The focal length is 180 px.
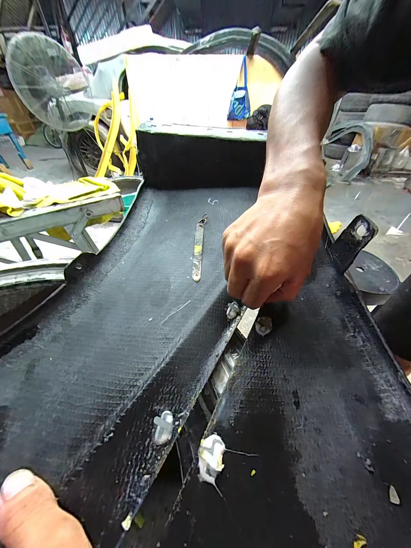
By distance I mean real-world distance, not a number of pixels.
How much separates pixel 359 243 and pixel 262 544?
0.783 feet

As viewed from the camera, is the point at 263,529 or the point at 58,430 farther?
the point at 58,430

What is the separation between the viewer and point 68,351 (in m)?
0.188

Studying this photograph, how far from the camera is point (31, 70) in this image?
1.588m

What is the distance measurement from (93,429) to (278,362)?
16.6 centimetres

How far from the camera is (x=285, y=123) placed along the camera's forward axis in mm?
203

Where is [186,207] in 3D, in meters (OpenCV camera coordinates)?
(-0.034, -0.118, 0.329)

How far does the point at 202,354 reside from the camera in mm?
189

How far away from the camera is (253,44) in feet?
5.681

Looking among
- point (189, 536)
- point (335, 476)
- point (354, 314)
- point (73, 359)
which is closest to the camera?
point (189, 536)

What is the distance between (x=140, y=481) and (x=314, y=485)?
0.123 metres

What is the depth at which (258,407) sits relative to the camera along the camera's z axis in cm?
15.4

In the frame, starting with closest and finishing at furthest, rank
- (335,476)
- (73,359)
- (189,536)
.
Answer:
(189,536) → (335,476) → (73,359)

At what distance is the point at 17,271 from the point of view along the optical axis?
297 mm

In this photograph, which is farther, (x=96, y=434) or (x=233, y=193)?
(x=233, y=193)

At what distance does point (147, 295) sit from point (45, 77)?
2.719 meters

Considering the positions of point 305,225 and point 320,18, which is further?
point 320,18

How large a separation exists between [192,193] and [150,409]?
331 millimetres

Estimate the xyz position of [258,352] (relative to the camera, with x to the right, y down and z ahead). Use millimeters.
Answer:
(52, 78, 182)

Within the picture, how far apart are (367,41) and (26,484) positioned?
458mm

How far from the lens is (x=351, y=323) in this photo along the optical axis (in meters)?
0.208

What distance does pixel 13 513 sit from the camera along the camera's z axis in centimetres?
10.5

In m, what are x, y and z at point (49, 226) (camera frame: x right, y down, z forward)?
(-0.447, -0.136, 0.527)
